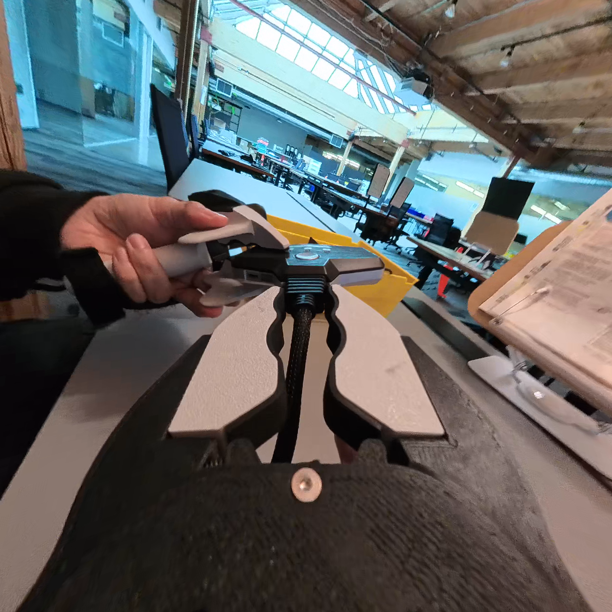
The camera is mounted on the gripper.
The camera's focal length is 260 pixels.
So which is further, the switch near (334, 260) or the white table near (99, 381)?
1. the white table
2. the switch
1
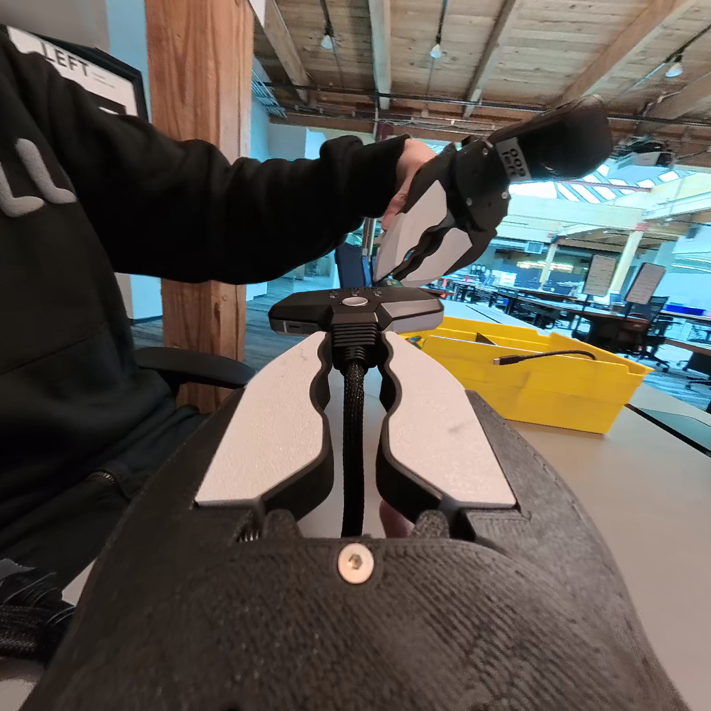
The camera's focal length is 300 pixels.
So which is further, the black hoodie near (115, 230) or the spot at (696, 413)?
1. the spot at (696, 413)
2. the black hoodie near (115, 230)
1
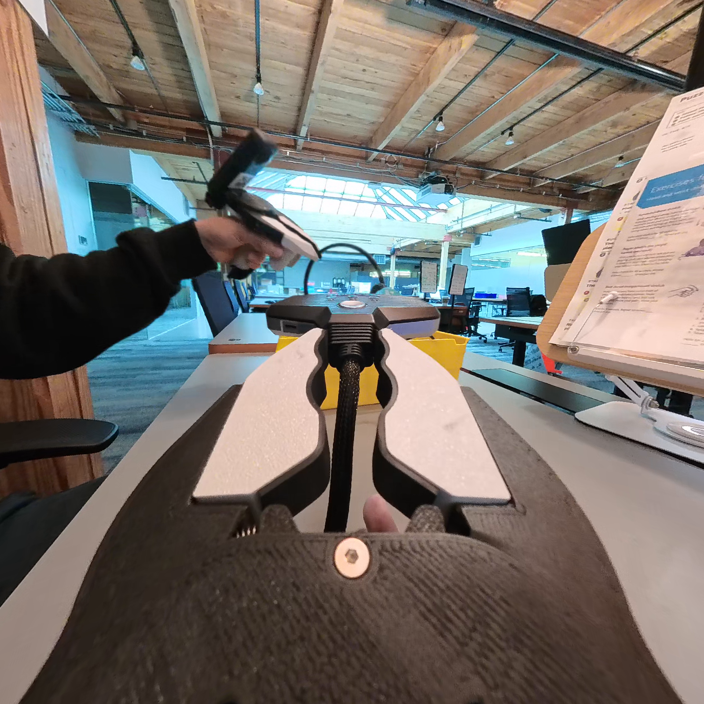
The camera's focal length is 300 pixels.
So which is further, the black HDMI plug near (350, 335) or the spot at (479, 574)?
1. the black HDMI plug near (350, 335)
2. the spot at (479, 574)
1
